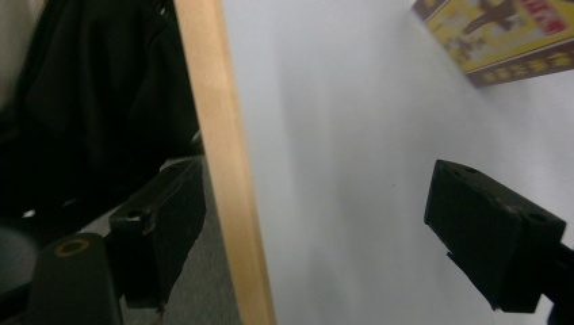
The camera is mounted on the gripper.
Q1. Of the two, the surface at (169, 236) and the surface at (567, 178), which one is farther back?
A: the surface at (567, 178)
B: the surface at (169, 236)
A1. A

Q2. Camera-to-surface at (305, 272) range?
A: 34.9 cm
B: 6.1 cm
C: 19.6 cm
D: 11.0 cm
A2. C

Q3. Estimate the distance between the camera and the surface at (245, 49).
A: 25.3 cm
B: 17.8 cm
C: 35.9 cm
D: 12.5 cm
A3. B

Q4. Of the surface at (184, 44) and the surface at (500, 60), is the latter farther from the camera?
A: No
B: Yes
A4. A

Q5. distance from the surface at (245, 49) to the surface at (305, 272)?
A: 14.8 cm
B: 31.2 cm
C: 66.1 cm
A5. A

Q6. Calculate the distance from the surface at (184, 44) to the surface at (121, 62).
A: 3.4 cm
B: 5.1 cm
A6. B

